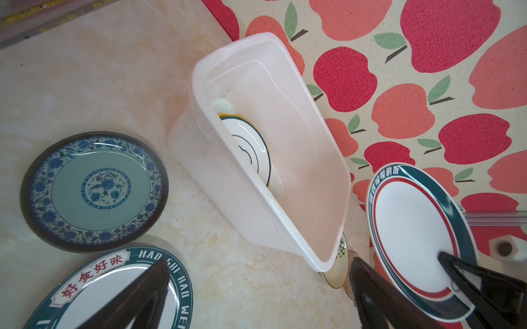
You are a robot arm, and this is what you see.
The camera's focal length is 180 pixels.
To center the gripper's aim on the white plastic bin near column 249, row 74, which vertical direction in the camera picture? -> up
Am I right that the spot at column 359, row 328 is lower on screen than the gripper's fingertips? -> yes
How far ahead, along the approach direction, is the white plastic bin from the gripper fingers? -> 34.6 centimetres
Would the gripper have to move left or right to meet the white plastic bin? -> left
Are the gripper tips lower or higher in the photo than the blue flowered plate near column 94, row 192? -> lower
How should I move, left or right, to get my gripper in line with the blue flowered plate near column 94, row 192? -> left
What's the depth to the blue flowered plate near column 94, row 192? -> 25.2 centimetres
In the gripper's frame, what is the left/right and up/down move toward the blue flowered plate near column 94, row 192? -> left 22.4 centimetres, down 6.2 centimetres
